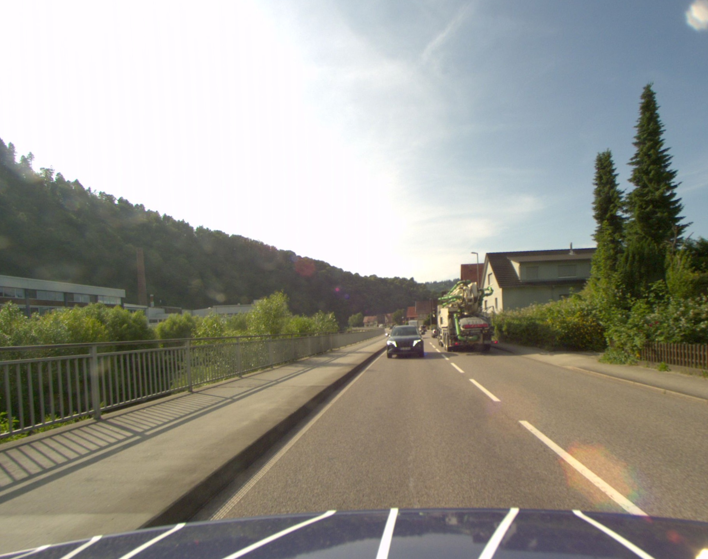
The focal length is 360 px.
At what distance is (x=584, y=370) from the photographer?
33.6 ft

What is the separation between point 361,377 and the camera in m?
11.6

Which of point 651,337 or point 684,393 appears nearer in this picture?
point 684,393

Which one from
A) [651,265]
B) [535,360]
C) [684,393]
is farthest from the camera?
[651,265]

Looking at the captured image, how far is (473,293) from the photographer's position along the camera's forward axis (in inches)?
652

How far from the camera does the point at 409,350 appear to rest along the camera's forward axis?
17719mm

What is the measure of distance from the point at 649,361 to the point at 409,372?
722 centimetres

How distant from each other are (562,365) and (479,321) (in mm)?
4978

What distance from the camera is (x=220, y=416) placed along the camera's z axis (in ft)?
20.6

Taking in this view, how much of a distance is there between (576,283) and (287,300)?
3063cm

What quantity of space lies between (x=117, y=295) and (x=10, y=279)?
18854 millimetres

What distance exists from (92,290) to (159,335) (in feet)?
94.0

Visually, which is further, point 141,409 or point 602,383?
point 602,383

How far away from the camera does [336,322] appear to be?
843 inches

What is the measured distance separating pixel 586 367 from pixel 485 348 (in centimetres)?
644

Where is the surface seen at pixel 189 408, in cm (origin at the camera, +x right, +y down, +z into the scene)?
(-318, 256, 712)

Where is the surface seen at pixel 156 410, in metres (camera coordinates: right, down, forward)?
(-3.79, 2.57, 7.09)

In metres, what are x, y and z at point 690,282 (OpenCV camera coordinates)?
(17.57, 0.07, 16.77)

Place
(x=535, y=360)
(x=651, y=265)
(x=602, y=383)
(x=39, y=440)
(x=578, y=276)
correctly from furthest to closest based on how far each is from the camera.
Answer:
1. (x=578, y=276)
2. (x=651, y=265)
3. (x=535, y=360)
4. (x=602, y=383)
5. (x=39, y=440)

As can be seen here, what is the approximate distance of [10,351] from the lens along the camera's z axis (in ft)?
94.3

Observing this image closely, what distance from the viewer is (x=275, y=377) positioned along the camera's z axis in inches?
440

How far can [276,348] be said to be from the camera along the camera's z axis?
1346 centimetres
